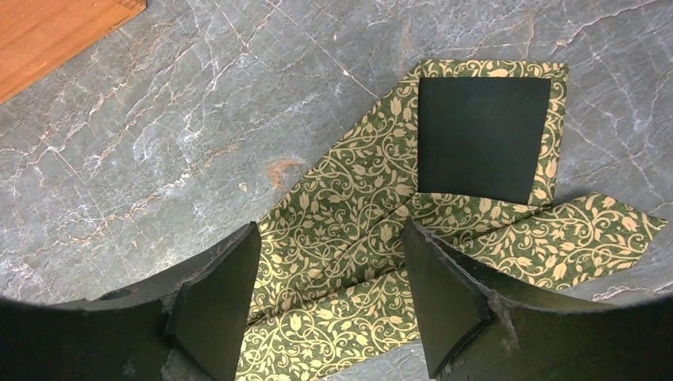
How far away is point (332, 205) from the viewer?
0.16 metres

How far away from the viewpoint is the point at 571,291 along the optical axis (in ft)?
0.47

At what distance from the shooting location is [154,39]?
17.4cm

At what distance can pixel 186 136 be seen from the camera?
0.17 metres

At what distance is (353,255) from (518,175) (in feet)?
0.26

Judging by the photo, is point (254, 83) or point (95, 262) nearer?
point (254, 83)

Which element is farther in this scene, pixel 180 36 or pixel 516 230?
pixel 180 36

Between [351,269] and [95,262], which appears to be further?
[95,262]

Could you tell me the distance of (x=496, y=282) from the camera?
8.4 cm

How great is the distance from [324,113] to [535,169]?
9.3 cm

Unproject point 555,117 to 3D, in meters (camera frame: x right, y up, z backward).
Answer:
(0.089, 0.030, -0.136)

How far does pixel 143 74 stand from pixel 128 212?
2.91 inches

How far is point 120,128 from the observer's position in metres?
0.18

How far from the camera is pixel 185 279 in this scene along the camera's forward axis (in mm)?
86

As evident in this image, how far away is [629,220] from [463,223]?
0.06 m

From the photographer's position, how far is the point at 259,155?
167 millimetres

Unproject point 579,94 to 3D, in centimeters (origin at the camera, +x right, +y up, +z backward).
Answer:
(9.9, 3.9, -13.7)

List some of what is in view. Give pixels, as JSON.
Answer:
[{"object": "tie", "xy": [349, 198]}]
